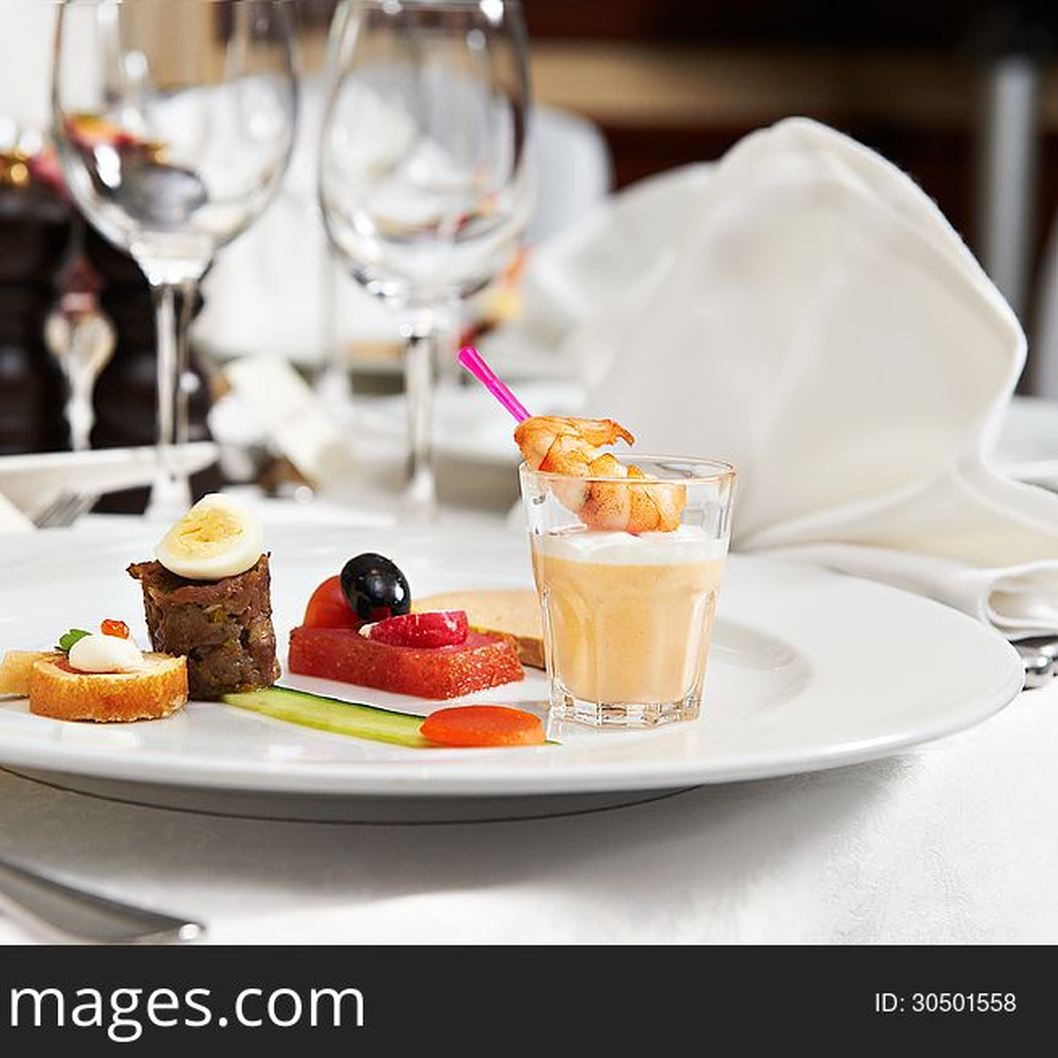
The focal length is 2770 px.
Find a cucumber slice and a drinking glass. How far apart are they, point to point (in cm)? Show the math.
Cucumber slice: at (334, 716), depth ≈ 62.1 cm
Drinking glass: at (628, 589), depth ≈ 64.1 cm
Offset across the image ≈ 7.3 cm
Depth offset = 64.1 − 62.1 = 2.0 cm
Straight-line distance = √(offset across the image² + depth offset²) = √(7.3² + 2.0²) = 7.6 cm
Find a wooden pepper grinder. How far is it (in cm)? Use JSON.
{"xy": [137, 373], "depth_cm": 96.3}
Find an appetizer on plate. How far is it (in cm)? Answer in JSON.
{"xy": [395, 639], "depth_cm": 66.4}
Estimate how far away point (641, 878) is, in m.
0.547
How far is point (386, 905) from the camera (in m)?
0.527
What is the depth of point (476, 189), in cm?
90.4
